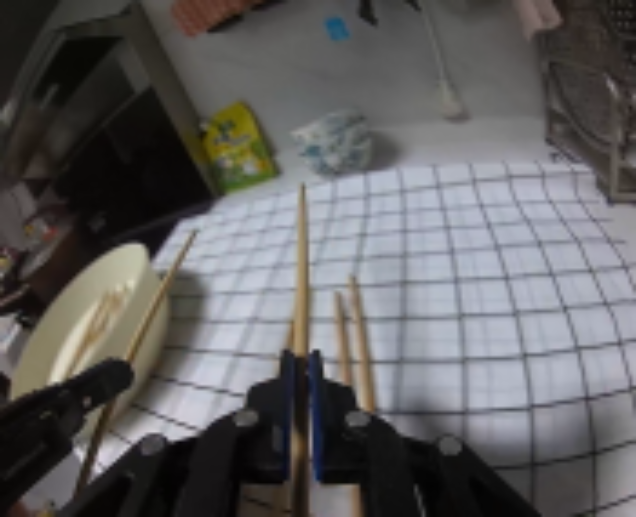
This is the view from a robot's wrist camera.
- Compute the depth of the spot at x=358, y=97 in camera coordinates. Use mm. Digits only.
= 468
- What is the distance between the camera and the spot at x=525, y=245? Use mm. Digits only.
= 237
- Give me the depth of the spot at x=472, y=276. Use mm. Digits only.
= 235
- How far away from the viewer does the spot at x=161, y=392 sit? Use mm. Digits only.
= 239
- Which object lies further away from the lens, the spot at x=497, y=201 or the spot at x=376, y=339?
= spot at x=497, y=201
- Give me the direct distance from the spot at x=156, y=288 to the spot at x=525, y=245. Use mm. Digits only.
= 390
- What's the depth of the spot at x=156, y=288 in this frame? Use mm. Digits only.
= 295
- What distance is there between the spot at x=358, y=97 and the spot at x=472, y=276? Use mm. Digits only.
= 385
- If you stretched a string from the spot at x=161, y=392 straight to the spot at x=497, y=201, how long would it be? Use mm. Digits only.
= 422
